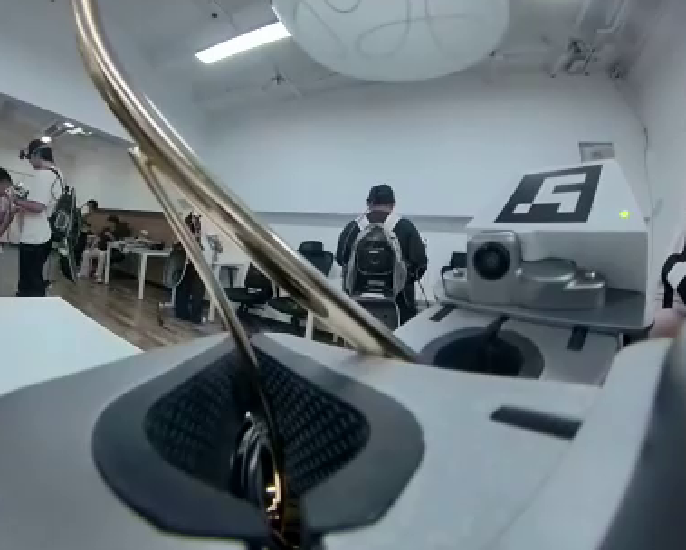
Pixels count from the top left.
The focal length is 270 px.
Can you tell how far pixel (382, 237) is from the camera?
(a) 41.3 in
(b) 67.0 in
b
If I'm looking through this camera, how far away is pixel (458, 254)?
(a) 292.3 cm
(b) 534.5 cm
a
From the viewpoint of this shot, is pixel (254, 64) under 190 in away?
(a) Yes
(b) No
a
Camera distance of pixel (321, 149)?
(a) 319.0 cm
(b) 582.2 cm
a
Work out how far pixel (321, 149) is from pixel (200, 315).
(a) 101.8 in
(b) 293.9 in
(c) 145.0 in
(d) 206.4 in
a
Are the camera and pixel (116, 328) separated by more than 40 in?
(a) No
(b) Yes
b
